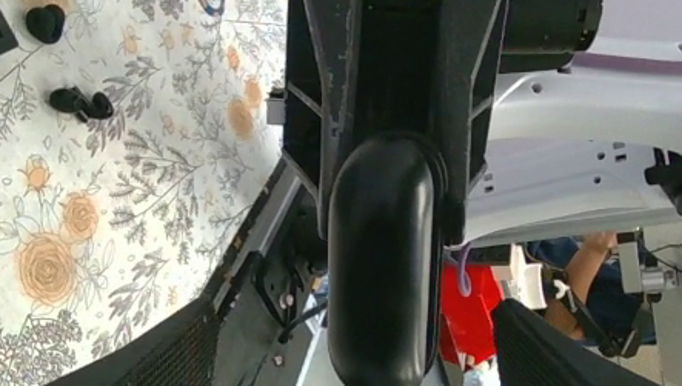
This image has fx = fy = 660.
> How much is the distance from pixel (647,291) to pixel (239,105)?
A. 1335 mm
B. 809 mm
B
> Farther one, pixel (656,76) or pixel (505,166)?
A. pixel (505,166)
B. pixel (656,76)
A
> Which one is more in the foreground, pixel (103,363) or pixel (120,305)?
A. pixel (103,363)
B. pixel (120,305)
A
> Which is nearer in depth, pixel (239,105) or pixel (647,291)?
A. pixel (647,291)
B. pixel (239,105)
B
> camera to pixel (207,126) distance pls
A. 1183 mm
B. 552 mm
C. 808 mm
B
